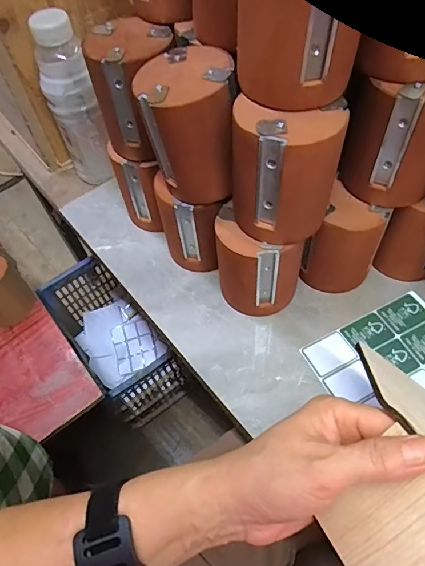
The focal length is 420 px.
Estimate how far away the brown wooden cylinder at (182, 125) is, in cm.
35.2
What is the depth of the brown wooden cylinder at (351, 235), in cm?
40.3
